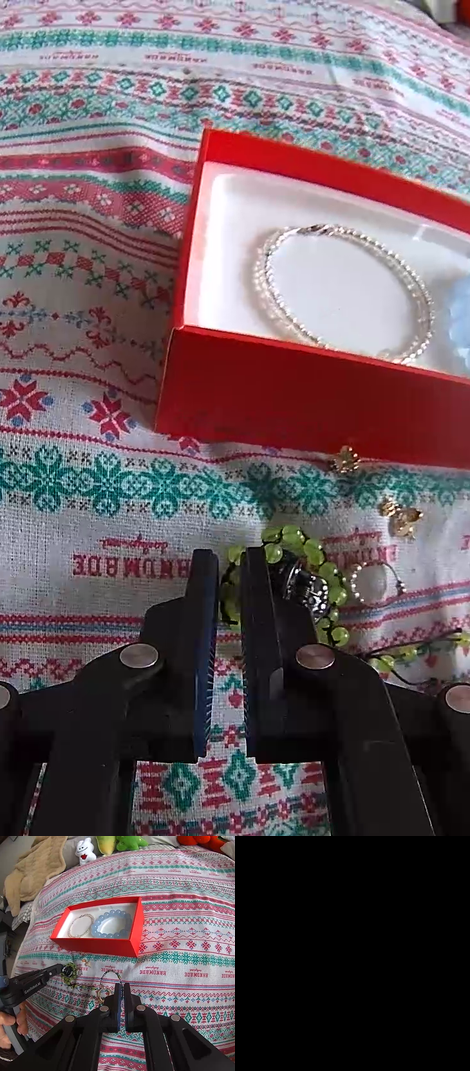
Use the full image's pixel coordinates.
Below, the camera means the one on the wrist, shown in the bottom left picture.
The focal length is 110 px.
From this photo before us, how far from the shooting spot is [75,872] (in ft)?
1.297

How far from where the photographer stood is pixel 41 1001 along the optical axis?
0.707 feet

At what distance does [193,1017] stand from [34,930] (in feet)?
1.780

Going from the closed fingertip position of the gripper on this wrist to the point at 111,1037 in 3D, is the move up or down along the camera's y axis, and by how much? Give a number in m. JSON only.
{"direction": "down", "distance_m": 0.081}

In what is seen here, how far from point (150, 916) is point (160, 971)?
11.9cm

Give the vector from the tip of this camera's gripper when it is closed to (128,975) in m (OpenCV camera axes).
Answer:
(0.011, -0.006, 0.052)

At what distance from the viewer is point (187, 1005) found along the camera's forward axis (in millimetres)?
128

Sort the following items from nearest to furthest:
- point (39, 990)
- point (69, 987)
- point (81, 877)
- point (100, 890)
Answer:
1. point (69, 987)
2. point (39, 990)
3. point (100, 890)
4. point (81, 877)

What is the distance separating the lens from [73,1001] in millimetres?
196

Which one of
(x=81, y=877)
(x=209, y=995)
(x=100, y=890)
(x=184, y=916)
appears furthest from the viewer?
(x=81, y=877)

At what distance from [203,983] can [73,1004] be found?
23.5cm

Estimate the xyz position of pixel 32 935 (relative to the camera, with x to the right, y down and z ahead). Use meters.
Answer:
(-0.348, -0.077, 0.356)

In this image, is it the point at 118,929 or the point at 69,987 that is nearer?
the point at 118,929

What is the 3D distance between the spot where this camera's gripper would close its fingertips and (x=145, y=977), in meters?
0.053

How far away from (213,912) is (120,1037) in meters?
0.287

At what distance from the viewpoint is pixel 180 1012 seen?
0.415ft

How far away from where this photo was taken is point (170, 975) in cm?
15.2

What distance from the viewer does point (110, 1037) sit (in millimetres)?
130

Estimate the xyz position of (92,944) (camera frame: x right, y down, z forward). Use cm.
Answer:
(-4.1, -1.5, 18.3)

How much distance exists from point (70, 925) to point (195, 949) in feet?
0.835

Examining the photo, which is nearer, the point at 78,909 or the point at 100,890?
the point at 78,909

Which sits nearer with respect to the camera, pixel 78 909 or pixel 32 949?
pixel 78 909

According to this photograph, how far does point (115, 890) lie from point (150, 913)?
12.1cm

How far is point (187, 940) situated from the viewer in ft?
0.518

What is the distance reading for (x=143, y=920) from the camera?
0.211 metres

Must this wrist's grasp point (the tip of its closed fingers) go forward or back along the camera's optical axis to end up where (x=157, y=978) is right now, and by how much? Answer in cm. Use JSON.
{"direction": "forward", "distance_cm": 3.1}

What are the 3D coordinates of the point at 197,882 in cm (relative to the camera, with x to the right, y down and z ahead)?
(21.9, -20.3, 20.1)
